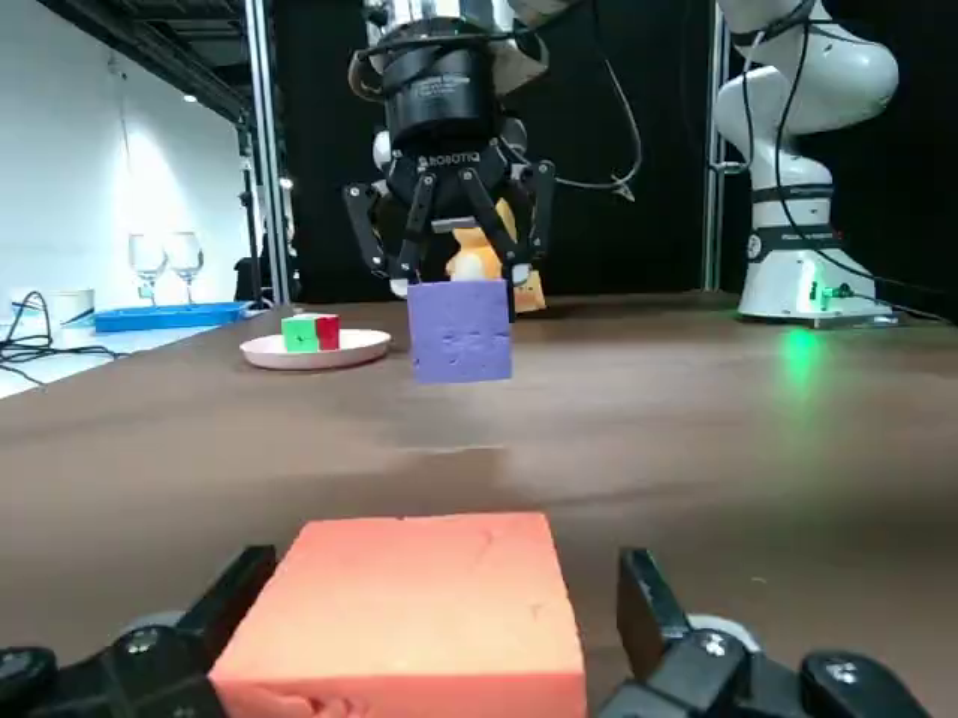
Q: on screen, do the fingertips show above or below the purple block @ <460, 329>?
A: below
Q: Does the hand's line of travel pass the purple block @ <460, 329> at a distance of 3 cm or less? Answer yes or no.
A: no
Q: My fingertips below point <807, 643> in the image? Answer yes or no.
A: no
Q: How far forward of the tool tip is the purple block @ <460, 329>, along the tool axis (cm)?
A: 17.0 cm
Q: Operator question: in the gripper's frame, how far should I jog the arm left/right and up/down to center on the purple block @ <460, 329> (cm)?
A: left: 0.6 cm, then up: 5.0 cm
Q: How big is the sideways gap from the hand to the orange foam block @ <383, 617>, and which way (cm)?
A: left: 1.0 cm
